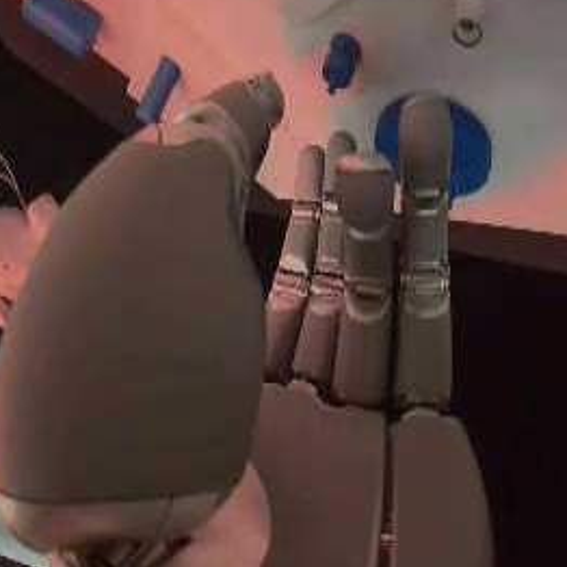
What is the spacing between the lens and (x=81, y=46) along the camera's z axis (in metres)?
0.15

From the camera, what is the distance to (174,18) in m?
0.13

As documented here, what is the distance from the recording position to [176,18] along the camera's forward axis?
13.1cm

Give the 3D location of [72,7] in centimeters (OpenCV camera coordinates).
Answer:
(-15.1, -15.8, 13.5)

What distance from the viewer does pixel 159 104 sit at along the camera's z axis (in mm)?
164

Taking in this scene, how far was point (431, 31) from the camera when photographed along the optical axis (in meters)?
0.09

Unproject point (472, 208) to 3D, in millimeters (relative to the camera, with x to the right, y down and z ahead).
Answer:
(133, -35, 182)

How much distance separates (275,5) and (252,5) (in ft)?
0.04

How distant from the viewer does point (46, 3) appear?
0.12m

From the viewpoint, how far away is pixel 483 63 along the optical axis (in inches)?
3.44

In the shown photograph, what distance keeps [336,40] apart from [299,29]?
0.02 meters

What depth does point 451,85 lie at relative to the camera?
10.6 cm

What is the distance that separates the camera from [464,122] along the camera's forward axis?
116mm

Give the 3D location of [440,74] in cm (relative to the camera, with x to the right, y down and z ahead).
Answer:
(7.0, -6.7, 10.4)
